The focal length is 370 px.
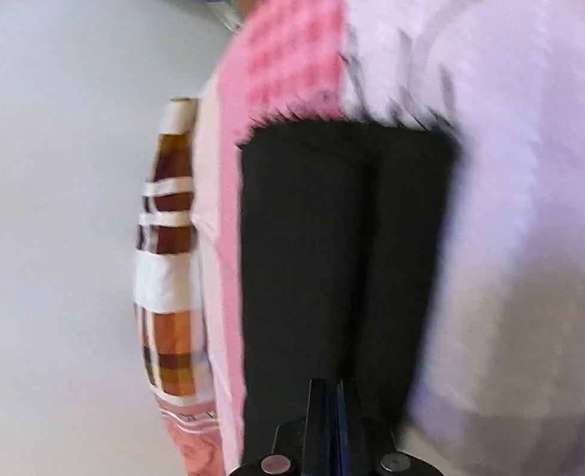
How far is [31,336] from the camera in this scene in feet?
1.946

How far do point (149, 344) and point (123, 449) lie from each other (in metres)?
0.364

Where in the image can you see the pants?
[330, 250]

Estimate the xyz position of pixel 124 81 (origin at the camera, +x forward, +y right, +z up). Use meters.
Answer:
(0.590, -0.313, 0.300)

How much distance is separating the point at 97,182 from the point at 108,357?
346mm

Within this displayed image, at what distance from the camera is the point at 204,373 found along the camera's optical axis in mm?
570

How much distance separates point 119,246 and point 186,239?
0.189 metres

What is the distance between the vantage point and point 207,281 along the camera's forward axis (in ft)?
1.575

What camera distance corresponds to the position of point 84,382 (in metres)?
0.643

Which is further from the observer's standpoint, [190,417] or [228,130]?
[190,417]

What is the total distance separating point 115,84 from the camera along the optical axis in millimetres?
586

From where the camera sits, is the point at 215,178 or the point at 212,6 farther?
the point at 212,6

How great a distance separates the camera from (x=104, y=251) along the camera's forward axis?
63.3 centimetres

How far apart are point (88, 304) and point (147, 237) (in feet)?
0.709

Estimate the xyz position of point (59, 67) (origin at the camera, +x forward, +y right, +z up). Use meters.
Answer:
(0.540, -0.444, 0.341)

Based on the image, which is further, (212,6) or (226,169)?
(212,6)

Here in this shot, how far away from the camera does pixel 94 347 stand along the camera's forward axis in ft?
2.121

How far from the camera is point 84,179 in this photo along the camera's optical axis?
1.969 ft
